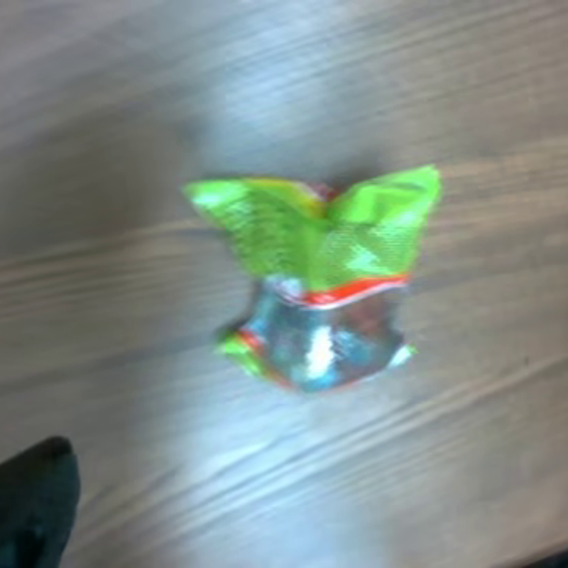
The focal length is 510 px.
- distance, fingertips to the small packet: 17.8 centimetres.
